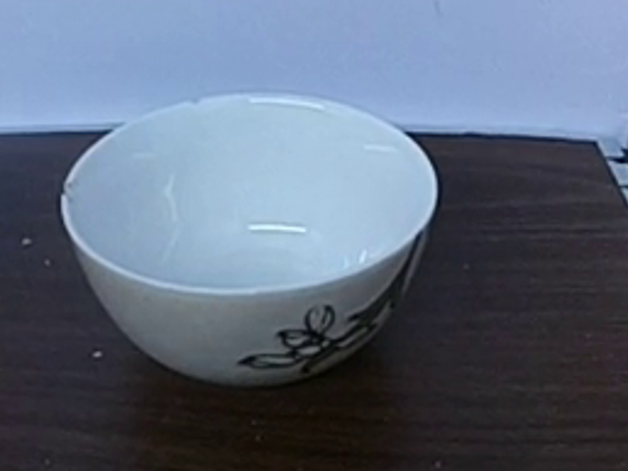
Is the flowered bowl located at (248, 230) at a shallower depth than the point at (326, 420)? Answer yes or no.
No

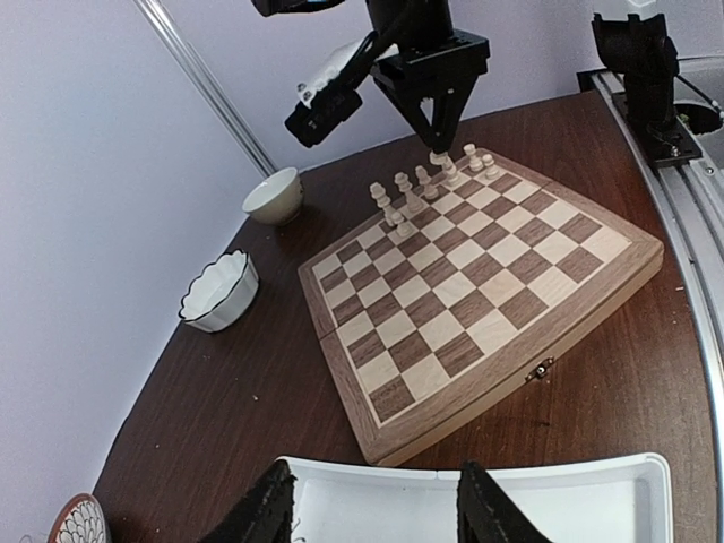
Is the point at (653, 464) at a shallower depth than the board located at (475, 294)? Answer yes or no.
Yes

